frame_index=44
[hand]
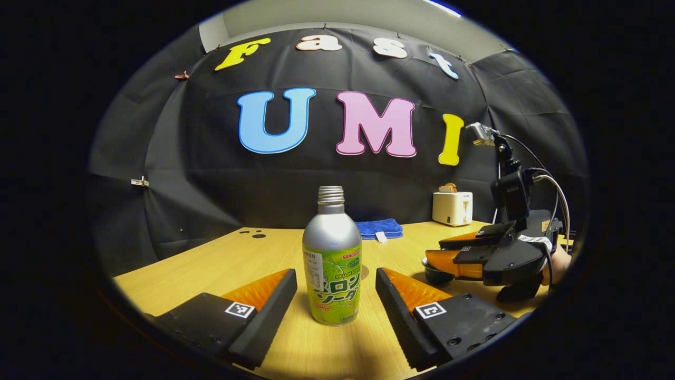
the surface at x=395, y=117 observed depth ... 62.5 cm
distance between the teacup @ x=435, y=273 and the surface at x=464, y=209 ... 57.0 cm
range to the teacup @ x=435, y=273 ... 21.7 cm
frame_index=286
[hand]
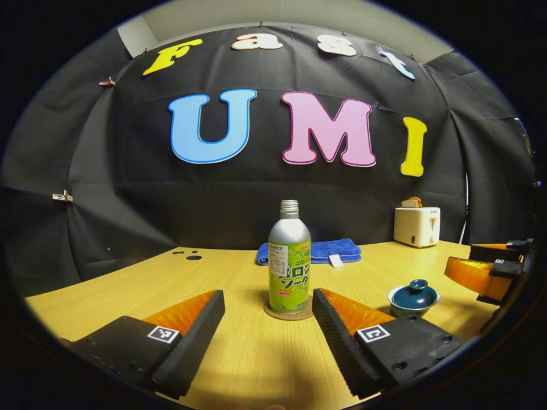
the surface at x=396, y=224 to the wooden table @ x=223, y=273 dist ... 72.8 cm
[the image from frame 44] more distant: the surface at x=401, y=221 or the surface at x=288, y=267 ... the surface at x=401, y=221
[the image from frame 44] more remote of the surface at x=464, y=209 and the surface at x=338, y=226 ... the surface at x=464, y=209
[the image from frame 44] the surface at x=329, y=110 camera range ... 58.8 cm
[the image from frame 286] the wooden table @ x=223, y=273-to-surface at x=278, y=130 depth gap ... 12.2 cm
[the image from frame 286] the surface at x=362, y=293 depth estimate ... 29.9 cm
